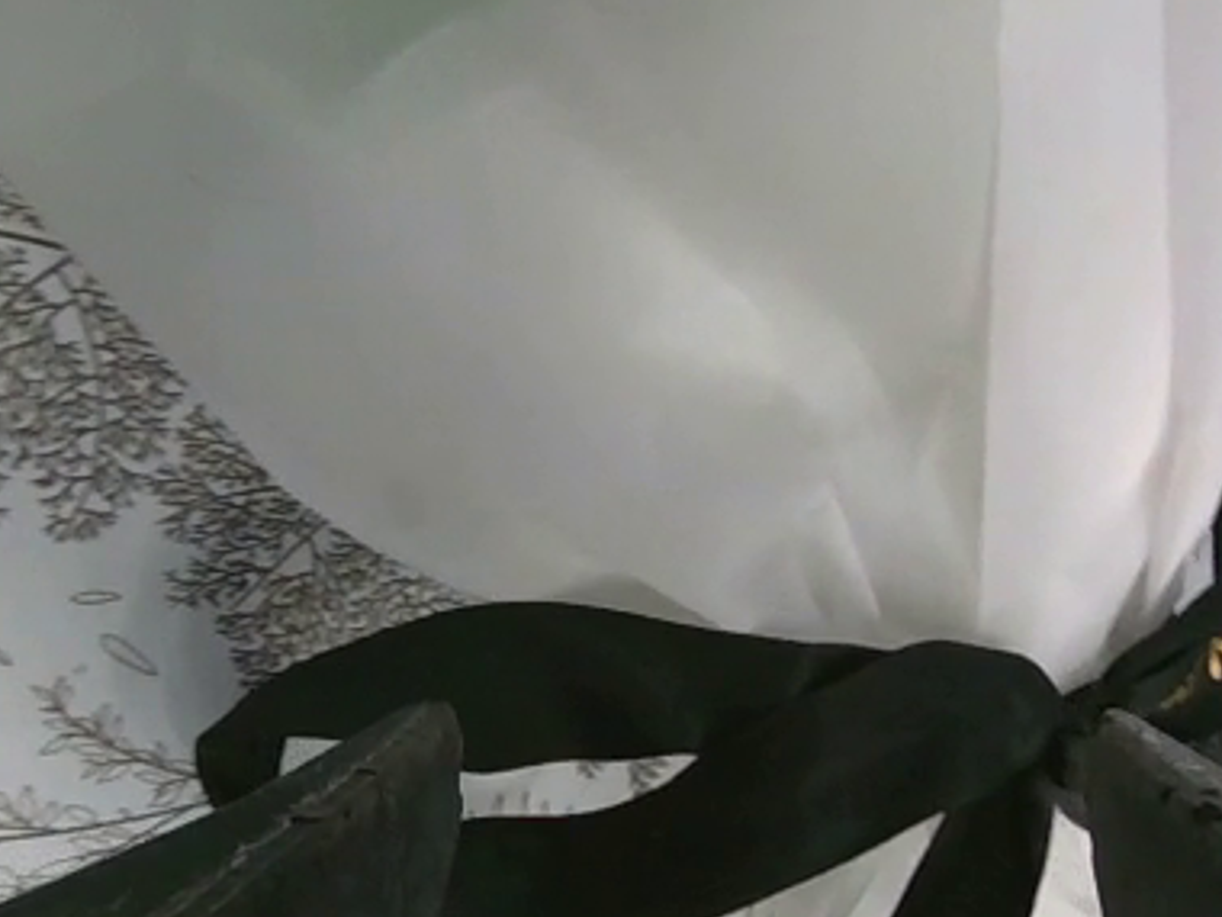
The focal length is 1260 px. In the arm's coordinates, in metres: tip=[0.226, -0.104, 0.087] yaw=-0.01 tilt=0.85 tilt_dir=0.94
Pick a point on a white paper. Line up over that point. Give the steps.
White paper: pixel (728, 207)
Going straight down, the gripper lands at: (619, 660)
Error right in the picture ≈ 0.014 m
Error up in the picture ≈ 0.063 m
Picture right, in the arm's axes = (cos(yaw), sin(yaw)) = (cos(-0.01), sin(-0.01)) = (1.000, -0.010)
Picture up, in the arm's axes = (-sin(yaw), cos(yaw)) = (0.010, 1.000)
Move = error right * picture right + error up * picture up = 0.014 * (1.000, -0.010) + 0.063 * (0.010, 1.000) = (0.015, 0.063) m
New position = tip + move = (0.226, -0.104) + (0.015, 0.063) = (0.241, -0.041) m
Distance to move = sqrt(0.015^2 + 0.063^2) = 0.065 m
Already lined up (within 0.02 m)? 0.065 >= 0.02, so no
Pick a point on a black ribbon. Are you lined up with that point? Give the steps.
Black ribbon: pixel (828, 751)
Going straight down, the gripper lands at: (619, 660)
Error right in the picture ≈ 0.028 m
Error up in the picture ≈ -0.015 m
Picture right, in the arm's axes = (cos(yaw), sin(yaw)) = (cos(-0.01), sin(-0.01)) = (1.000, -0.010)
Picture up, in the arm's axes = (-sin(yaw), cos(yaw)) = (0.010, 1.000)
Move = error right * picture right + error up * picture up = 0.028 * (1.000, -0.010) + (-0.015) * (0.010, 1.000) = (0.028, -0.015) m
New position = tip + move = (0.226, -0.104) + (0.028, -0.015) = (0.254, -0.119) m
Distance to move = sqrt(0.028^2 + (-0.015)^2) = 0.032 m
Lined up (within 0.02 m)? 0.032 >= 0.02, so no
